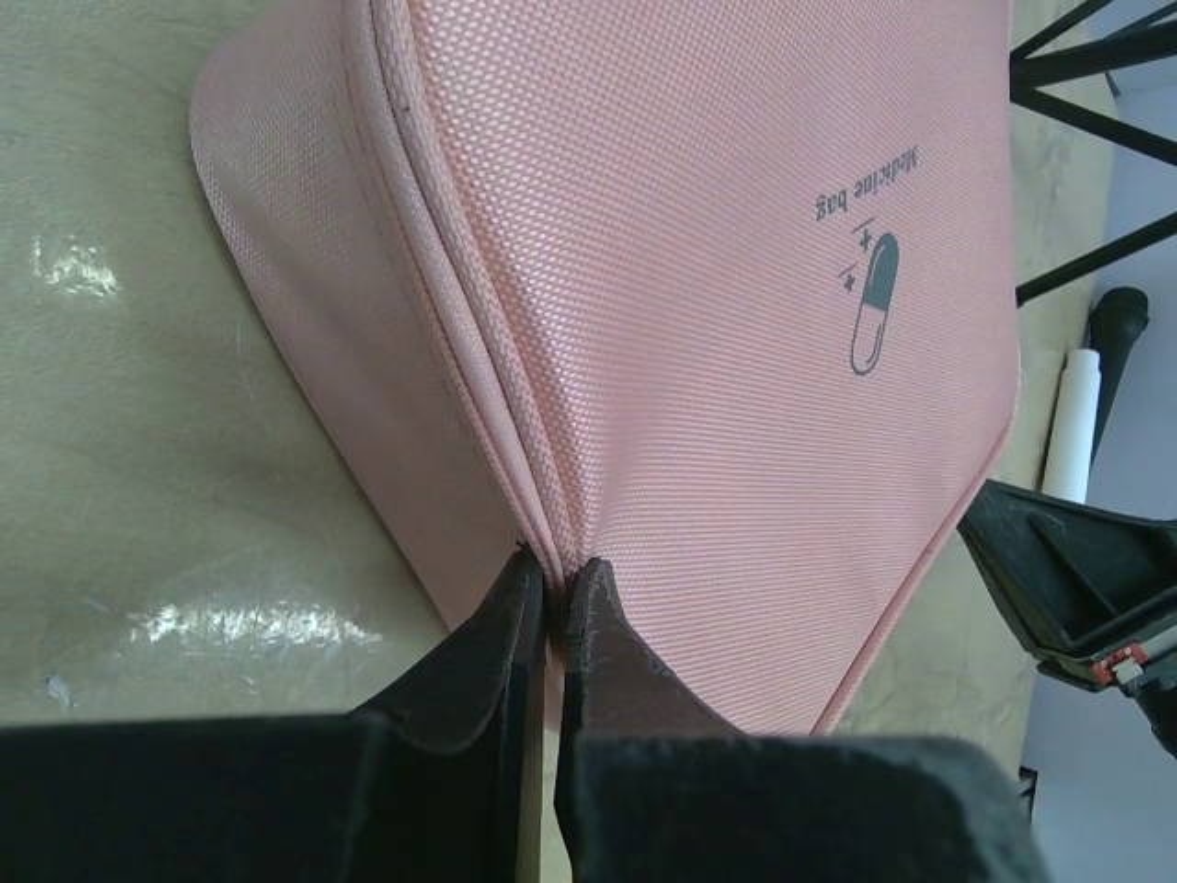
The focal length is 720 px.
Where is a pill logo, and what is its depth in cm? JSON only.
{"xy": [885, 258], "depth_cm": 20.2}
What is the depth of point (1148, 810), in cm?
67.0
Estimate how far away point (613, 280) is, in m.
0.13
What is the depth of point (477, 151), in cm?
10.5
